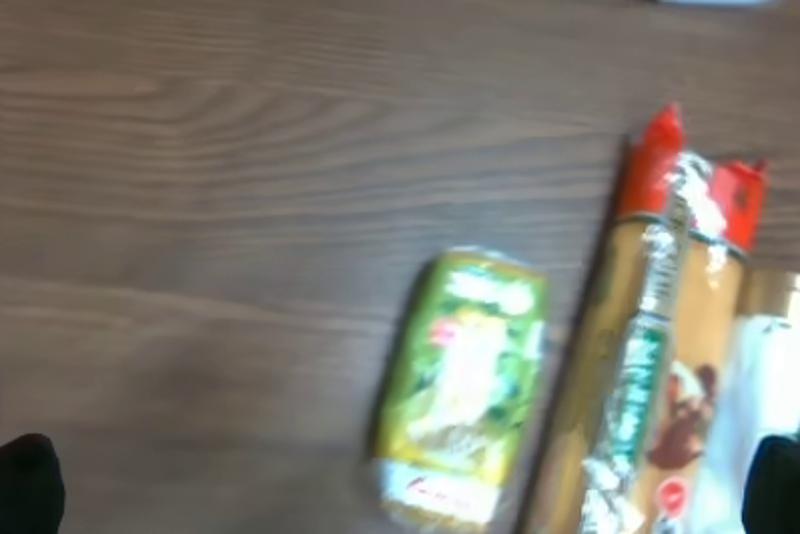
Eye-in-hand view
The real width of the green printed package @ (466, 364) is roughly 7.1 centimeters.
